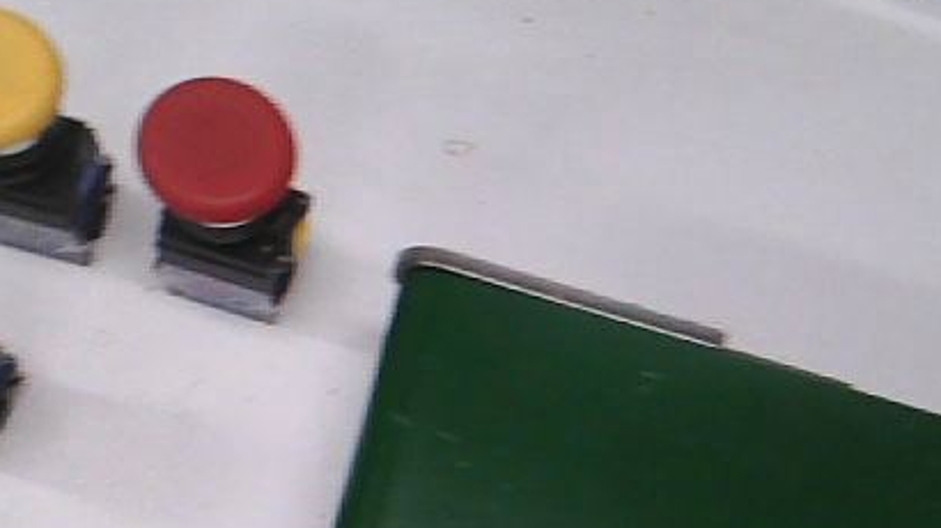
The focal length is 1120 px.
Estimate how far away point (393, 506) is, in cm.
25.3
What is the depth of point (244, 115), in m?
0.271
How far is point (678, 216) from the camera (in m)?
0.361
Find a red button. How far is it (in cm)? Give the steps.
Pixel: (219, 154)
Opposite edges: (138, 151), (294, 151)
Span in pixels = 294 - 138 = 156 px
True span: about 3.7 cm
Depth = focal length * true span / span in pixels = 1120 * 3.7 / 156 = 26.6 cm
